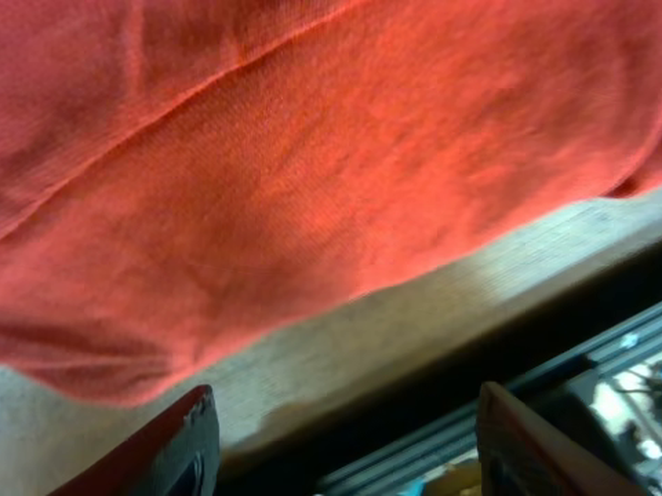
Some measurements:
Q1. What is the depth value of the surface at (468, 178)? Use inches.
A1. 3.7in

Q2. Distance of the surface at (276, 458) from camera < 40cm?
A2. Yes

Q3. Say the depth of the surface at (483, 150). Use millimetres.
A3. 92mm

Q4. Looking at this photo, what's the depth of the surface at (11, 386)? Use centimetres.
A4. 12.3cm

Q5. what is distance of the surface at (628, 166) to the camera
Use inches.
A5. 3.8in

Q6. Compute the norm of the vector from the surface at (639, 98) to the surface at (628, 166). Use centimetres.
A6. 1.4cm

